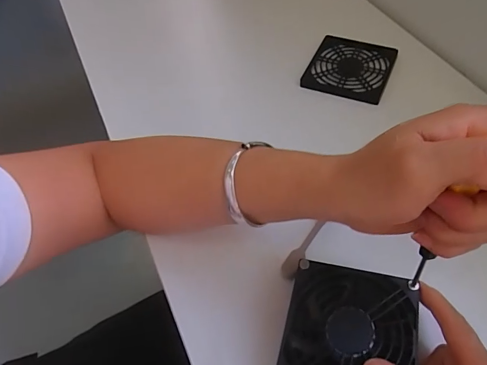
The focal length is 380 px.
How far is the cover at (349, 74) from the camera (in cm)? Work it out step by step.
Endpoints: (312, 58), (389, 77)
Physical size: about 9.9 cm
Size in pixels = sqrt((389 - 312)^2 + (77 - 58)^2) = 79 px
Depth = focal length * physical size / size in pixels = 380 * 9.9 / 79 = 47.6 cm
